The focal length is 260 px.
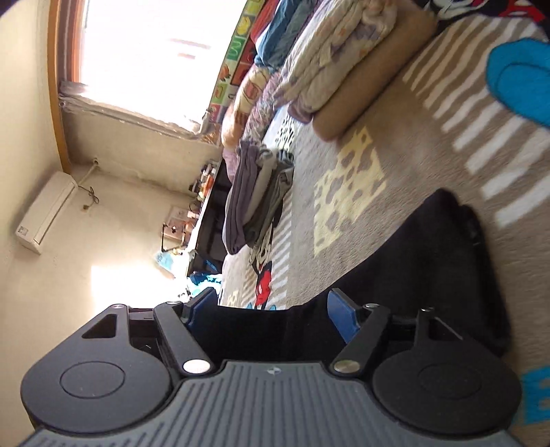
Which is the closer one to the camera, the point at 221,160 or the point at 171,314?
the point at 171,314

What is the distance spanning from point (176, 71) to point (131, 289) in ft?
5.61

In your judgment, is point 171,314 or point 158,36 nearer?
point 171,314

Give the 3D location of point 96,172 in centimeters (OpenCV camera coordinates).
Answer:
(-189.5, -64.9, 223.9)

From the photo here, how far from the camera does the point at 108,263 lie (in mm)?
1827

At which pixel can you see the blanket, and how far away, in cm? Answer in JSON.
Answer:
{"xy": [343, 137], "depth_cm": 36.3}

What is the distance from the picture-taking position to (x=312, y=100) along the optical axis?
13.54 inches

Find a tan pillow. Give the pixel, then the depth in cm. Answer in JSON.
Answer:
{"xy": [371, 79], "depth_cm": 27.7}

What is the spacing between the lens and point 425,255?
157 mm

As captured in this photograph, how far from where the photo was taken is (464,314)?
103mm

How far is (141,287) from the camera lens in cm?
182.4

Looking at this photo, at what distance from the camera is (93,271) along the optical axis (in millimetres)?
1746

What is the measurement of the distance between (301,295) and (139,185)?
8.330 ft

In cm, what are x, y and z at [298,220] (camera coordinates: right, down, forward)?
(4.6, -2.1, 45.3)

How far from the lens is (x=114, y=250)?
1.91 m

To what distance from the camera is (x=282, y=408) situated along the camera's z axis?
0.04 meters

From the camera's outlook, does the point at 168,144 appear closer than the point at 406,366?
No

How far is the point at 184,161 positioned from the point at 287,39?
5.062ft

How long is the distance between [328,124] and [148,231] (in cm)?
216.6
